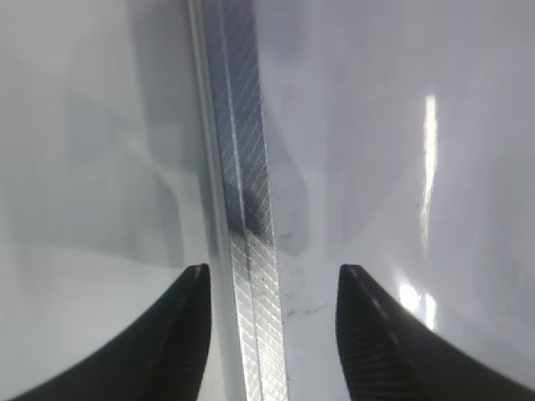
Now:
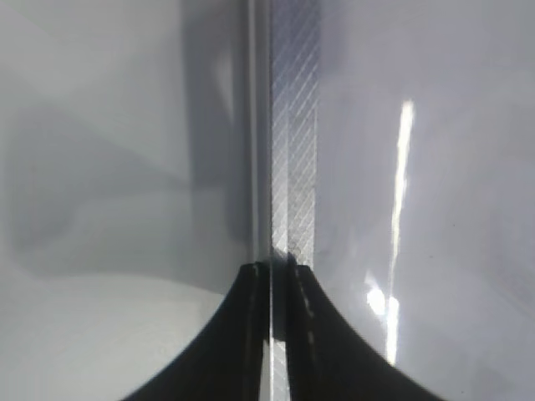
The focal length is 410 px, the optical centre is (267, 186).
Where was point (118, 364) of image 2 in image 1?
[99, 340]
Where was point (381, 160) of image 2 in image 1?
[336, 150]
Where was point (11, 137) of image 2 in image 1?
out of view
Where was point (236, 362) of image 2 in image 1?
on the gripper
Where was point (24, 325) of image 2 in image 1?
[13, 305]
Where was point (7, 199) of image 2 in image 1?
out of view
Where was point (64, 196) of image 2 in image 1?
[41, 192]
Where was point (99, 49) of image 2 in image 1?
[63, 64]
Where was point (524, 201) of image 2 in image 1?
[489, 183]
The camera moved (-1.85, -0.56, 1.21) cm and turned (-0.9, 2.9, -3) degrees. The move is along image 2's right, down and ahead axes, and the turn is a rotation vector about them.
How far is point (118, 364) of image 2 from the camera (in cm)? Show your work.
Same point in image 1: (99, 340)
Lens distortion: small
Without the rotation = (99, 340) rotated by (0.9, -2.9, 3) degrees = (67, 326)
Disparity in x = 67 − 118 = -51 px
Pixels from centre = 67 − 267 = -200 px
Depth = (focal length × move right − pixels from centre × move ahead) ÷ disparity = (410 × (-1.85) − (-200) × 1.21) ÷ (-51) = (-758.5 − (-242)) ÷ (-51) = -516.5 ÷ (-51) = 10.1 cm
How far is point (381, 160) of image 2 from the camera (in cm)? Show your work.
Same point in image 1: (336, 150)
Lens distortion: small
Without the rotation = (336, 150) rotated by (0.9, -2.9, 3) degrees = (317, 147)
Disparity in x = 317 − 381 = -64 px
Pixels from centre = 317 − 267 = 50 px
Depth = (focal length × move right − pixels from centre × move ahead) ÷ disparity = (410 × (-1.85) − 50 × 1.21) ÷ (-64) = (-758.5 − 60.5) ÷ (-64) = -819 ÷ (-64) = 12.8 cm
